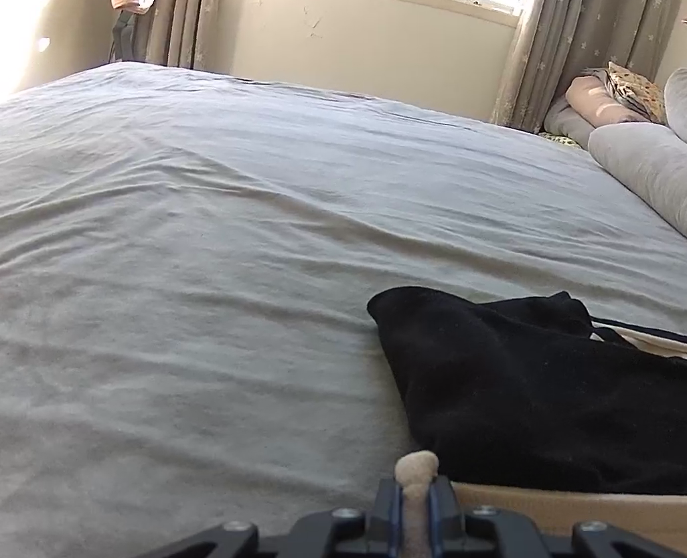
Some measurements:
* **point (415, 486) z distance from camera:** 13.8 centimetres
* **depth of point (426, 376):** 20.1 centimetres
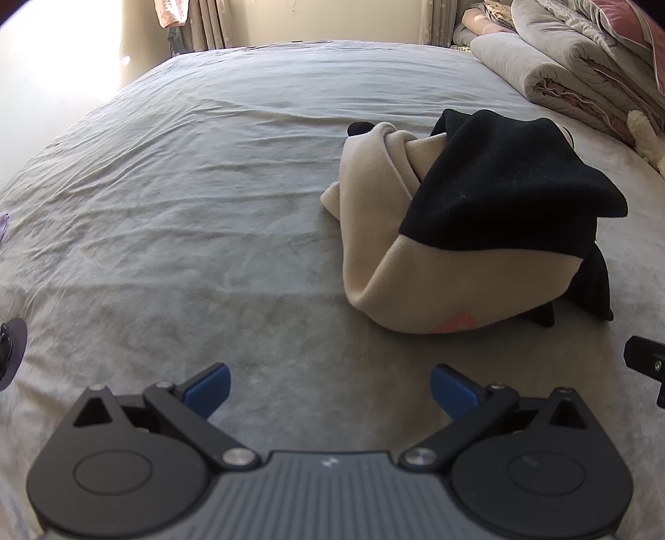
* **point (539, 284) z distance from camera:** 14.5 centimetres
* **depth of point (552, 345):** 17.2 centimetres
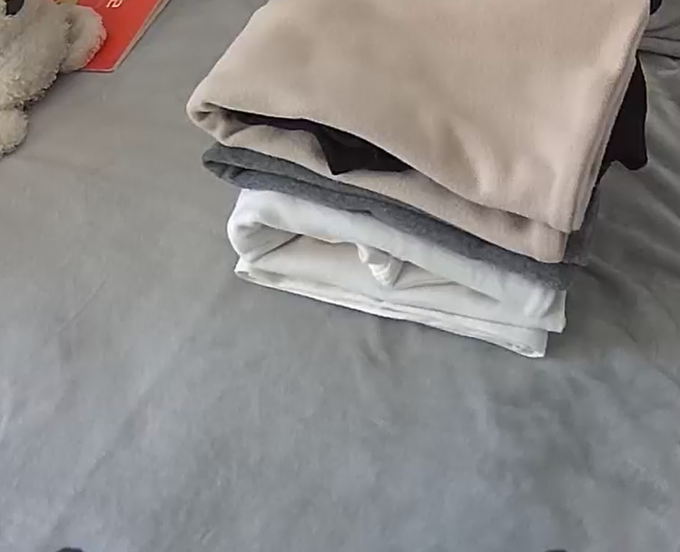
* **point (527, 34) z distance from camera:** 29.5 centimetres
* **depth of point (287, 34):** 31.0 centimetres
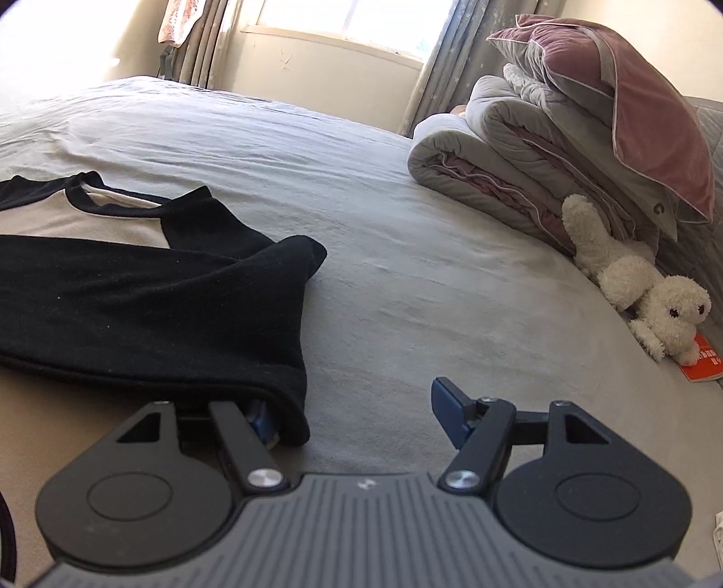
* **point (270, 133) z distance from camera:** 61.5 centimetres
* **depth of point (551, 339):** 27.7 centimetres
